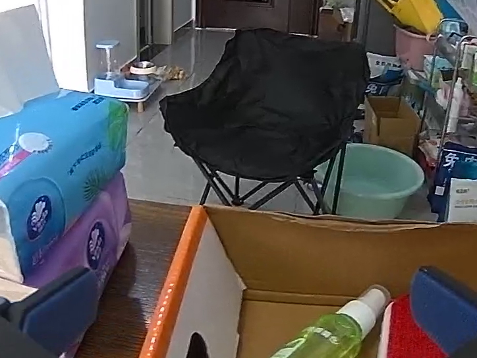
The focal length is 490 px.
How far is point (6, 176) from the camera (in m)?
0.210
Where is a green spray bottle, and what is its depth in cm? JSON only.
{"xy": [311, 353], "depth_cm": 23.7}
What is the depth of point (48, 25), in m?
2.444
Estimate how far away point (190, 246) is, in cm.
25.2
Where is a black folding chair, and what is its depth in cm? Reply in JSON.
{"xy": [265, 111], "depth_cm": 155.2}
